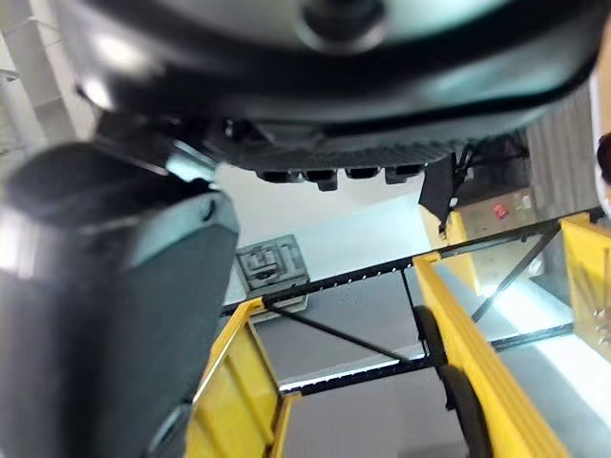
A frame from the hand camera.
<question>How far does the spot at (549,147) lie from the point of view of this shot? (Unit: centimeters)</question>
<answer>I'd say 129 centimeters.</answer>
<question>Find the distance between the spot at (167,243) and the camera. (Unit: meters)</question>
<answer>It's about 0.04 meters away.</answer>
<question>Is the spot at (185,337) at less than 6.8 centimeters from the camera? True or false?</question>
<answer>True</answer>
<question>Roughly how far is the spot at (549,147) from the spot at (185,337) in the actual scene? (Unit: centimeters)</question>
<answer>They're about 170 centimeters apart.</answer>
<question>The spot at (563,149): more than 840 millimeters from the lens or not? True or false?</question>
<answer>True</answer>
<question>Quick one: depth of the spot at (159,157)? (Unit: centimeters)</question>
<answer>About 5 centimeters from the camera.</answer>
